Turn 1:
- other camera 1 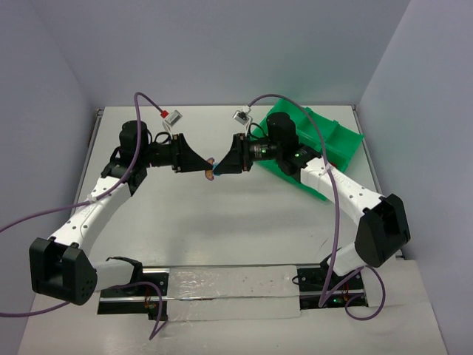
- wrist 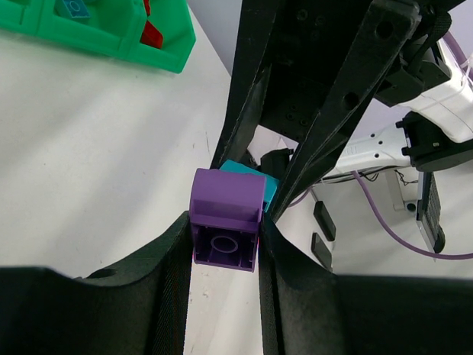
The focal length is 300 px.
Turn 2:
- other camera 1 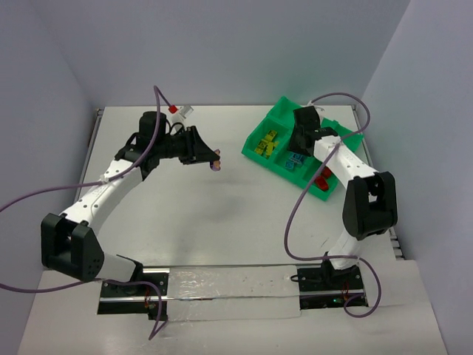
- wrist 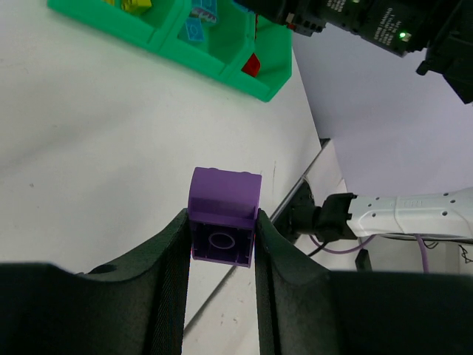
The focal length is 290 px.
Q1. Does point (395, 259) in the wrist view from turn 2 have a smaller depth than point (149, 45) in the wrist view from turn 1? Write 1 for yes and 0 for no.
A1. 0

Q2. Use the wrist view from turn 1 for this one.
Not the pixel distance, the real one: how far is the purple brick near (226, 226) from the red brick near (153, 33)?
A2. 48.6 cm

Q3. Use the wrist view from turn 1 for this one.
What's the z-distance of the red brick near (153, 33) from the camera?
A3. 51.0 cm

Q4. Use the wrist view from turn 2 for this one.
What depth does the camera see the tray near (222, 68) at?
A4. 43.0 cm

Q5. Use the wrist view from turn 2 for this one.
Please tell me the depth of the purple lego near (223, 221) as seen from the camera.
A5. 12.9 cm

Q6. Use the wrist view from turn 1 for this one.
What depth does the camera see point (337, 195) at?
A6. 108.0 cm

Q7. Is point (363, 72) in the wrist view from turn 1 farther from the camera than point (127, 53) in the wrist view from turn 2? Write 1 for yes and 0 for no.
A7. 0

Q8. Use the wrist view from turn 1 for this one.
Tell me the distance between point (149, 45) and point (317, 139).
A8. 45.8 cm

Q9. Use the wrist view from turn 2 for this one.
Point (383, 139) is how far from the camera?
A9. 72.6 cm

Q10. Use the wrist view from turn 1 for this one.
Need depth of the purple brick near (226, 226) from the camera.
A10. 12.8 cm

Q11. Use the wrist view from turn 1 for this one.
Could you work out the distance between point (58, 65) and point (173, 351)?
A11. 40.9 cm

